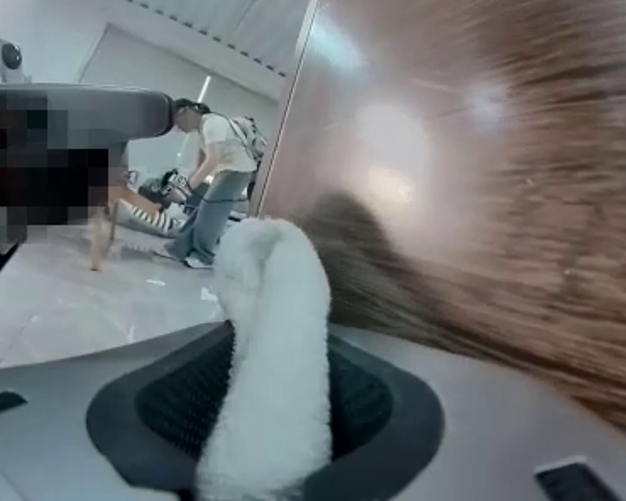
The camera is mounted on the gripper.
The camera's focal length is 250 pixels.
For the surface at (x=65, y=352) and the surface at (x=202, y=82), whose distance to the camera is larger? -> surface at (x=202, y=82)
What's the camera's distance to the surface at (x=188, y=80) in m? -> 3.15
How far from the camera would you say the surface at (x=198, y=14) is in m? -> 2.34
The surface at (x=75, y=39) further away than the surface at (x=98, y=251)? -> Yes.
